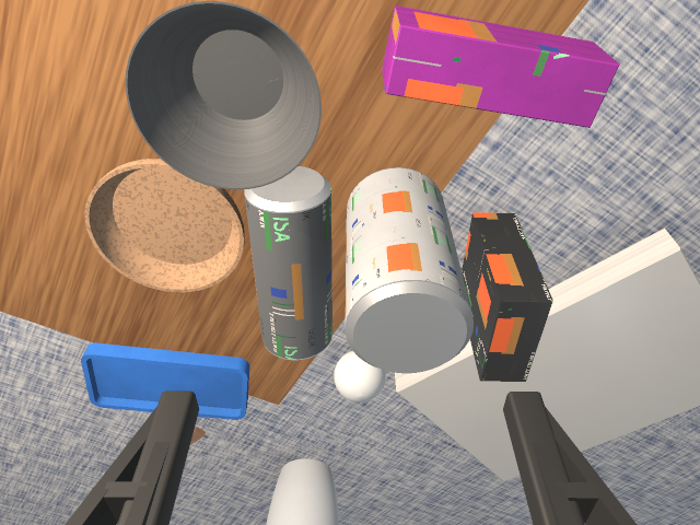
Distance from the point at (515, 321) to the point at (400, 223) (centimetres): 8.9cm
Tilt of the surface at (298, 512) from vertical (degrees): 4 deg
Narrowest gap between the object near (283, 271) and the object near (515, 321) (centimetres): 9.6cm
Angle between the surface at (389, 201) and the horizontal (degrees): 90 deg
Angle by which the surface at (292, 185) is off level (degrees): 90 deg
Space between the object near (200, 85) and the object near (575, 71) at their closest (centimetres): 3.4cm
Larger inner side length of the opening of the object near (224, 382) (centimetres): 12.9cm
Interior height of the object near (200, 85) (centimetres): 4.3cm
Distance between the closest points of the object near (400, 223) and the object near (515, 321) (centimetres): 2.1cm
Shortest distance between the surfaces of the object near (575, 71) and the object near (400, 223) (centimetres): 5.8cm
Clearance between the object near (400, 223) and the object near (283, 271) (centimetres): 1.0cm
